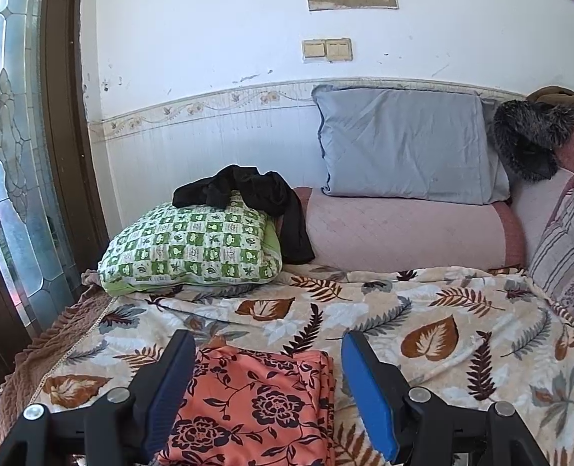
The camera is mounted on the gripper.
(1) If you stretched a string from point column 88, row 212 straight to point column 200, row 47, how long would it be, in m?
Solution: About 0.86 m, straight-line.
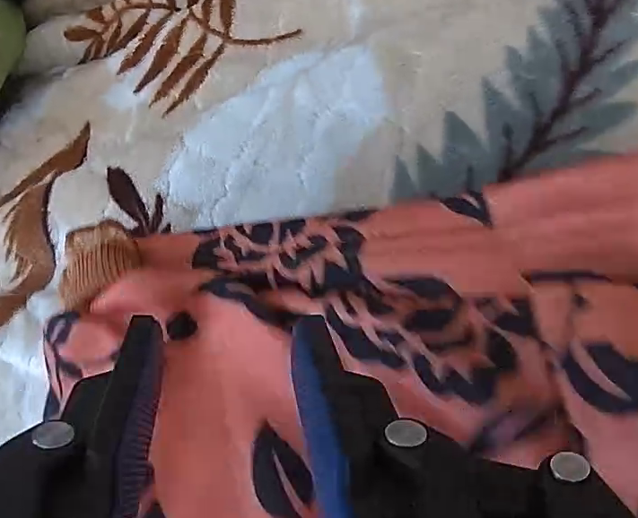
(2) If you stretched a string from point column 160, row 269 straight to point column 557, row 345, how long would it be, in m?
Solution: About 0.13 m, straight-line.
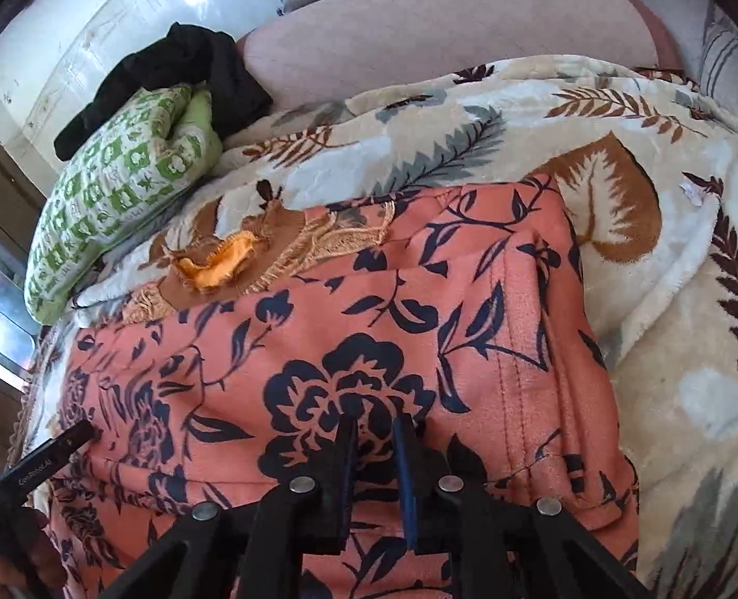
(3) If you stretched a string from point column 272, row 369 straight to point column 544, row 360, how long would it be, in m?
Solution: About 0.12 m, straight-line.
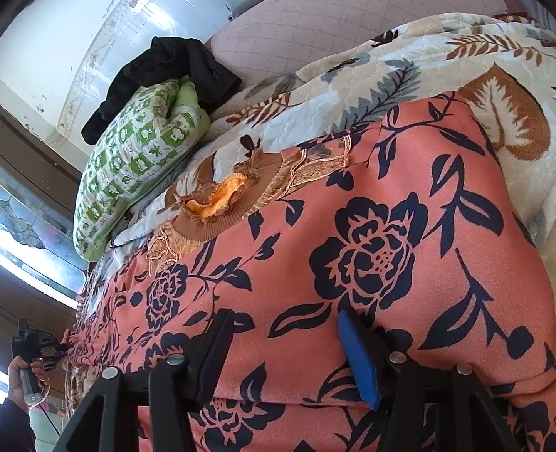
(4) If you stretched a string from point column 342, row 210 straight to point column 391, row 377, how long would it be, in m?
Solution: About 0.10 m, straight-line.
